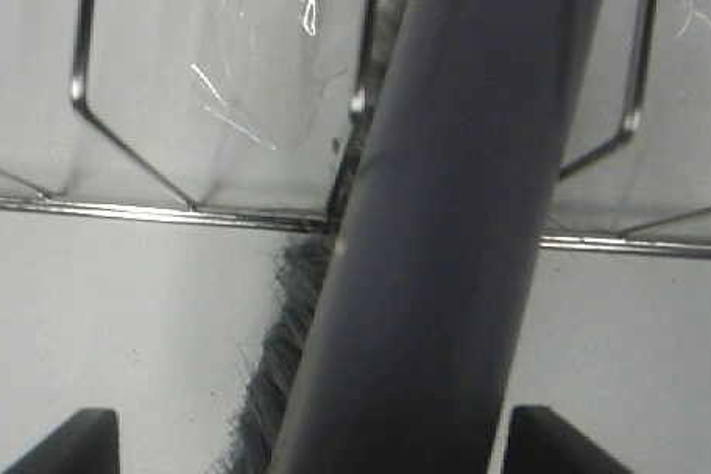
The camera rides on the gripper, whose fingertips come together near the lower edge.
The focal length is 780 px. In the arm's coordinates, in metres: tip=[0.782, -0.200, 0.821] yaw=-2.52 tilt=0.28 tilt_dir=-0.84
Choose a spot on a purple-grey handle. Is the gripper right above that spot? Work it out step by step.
Purple-grey handle: at (435, 303)
Going straight down, the gripper lands at: (312, 462)
Offset right in the picture ≈ 0.017 m
Offset up in the picture ≈ 0.027 m
Picture right, in the arm's axes = (cos(yaw), sin(yaw)) = (cos(-2.52), sin(-2.52)) = (-0.813, -0.582)
Picture up, in the arm's axes = (-sin(yaw), cos(yaw)) = (0.582, -0.813)
Move = offset right · picture right + offset up · picture up = 0.017 · (-0.813, -0.582) + 0.027 · (0.582, -0.813) = (0.002, -0.032) m
New position = tip + move = (0.782, -0.200) + (0.002, -0.032) = (0.784, -0.232) m
Distance to move = √(0.002² + (-0.032)²) = 0.032 m
Lined up (within 0.02 m)? 0.032 ≥ 0.02, so no
